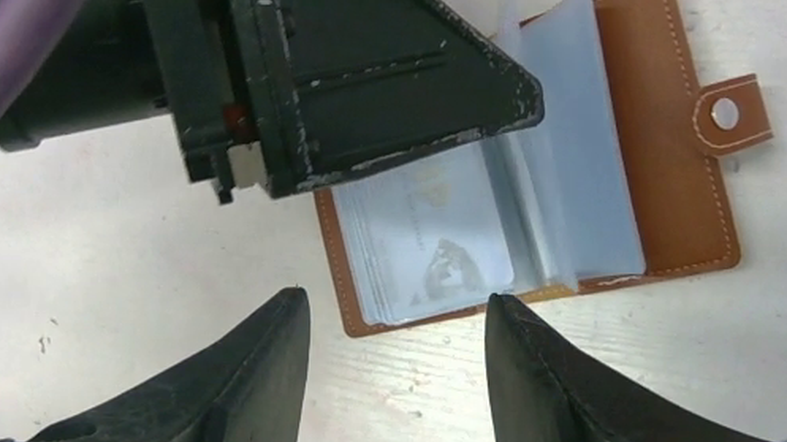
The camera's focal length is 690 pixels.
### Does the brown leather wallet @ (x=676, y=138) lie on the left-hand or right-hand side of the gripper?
right

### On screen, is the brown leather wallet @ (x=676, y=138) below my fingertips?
no

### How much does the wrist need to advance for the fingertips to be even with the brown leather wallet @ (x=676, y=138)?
98 millimetres

